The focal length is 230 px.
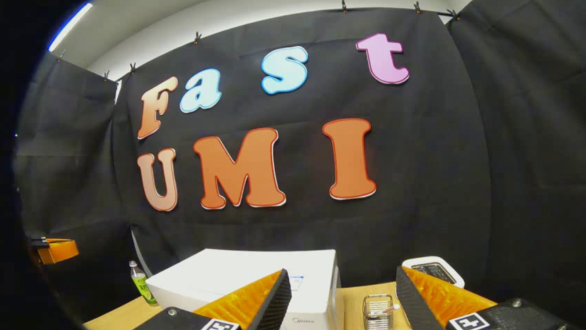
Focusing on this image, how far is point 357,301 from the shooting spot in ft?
1.74

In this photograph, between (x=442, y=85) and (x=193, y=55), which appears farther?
(x=193, y=55)

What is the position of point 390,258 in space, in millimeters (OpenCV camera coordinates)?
(327, 372, 656)

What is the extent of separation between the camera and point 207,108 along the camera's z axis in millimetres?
847

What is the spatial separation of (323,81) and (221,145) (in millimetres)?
462

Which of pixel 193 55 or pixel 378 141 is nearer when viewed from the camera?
pixel 378 141

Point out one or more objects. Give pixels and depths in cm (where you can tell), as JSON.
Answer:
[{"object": "microwave", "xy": [314, 291], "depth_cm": 31.8}, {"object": "small clear cup", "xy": [378, 314]}]

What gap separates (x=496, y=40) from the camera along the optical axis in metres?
0.44

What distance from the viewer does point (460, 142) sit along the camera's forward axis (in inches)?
24.58

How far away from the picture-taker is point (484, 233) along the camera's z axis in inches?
22.28

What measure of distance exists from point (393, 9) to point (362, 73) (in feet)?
1.66

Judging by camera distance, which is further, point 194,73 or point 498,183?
point 194,73

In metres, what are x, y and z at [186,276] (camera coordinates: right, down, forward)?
(-0.257, 0.274, 0.401)

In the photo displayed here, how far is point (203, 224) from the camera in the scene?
82.7 cm

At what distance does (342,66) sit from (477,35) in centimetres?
64.1

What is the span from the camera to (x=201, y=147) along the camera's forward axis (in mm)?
838

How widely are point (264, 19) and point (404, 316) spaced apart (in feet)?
4.52

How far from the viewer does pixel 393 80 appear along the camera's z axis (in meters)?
0.70
